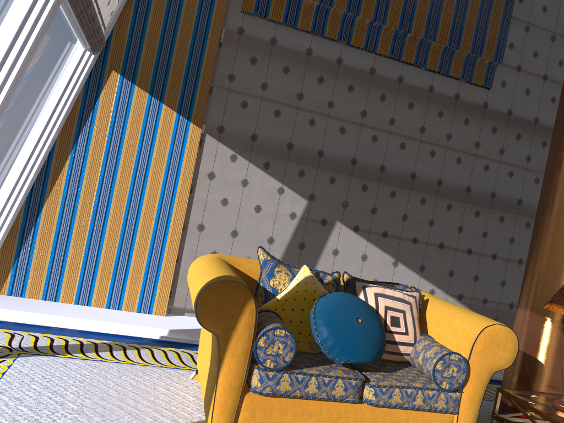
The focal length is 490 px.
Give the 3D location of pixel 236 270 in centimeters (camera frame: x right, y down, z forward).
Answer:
(-36, 35, 315)

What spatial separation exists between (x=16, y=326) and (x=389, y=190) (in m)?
3.43

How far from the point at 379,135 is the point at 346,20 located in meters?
1.12

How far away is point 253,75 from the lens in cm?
445

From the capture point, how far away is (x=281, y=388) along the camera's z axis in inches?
95.3

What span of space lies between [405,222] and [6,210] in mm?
3568

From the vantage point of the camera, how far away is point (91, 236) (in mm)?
4125

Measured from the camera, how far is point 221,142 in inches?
173

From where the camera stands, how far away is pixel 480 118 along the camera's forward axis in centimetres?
511

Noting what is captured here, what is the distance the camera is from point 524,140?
527cm

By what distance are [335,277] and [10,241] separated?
8.89ft

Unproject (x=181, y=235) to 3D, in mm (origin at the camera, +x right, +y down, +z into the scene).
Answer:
(-1009, 170, 4439)

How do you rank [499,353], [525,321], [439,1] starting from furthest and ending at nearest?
[439,1]
[525,321]
[499,353]

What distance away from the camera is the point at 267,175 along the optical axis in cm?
454

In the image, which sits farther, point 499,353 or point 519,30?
point 519,30

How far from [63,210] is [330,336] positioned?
2.67 metres

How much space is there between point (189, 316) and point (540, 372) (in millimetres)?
2895

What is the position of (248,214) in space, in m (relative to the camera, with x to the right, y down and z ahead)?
(-0.40, -0.02, 4.51)

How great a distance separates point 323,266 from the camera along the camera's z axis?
186 inches

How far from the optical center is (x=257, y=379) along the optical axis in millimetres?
2411

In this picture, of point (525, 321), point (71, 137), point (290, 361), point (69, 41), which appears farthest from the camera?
point (69, 41)

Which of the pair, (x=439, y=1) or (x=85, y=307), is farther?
(x=439, y=1)

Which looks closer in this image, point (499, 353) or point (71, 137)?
point (499, 353)
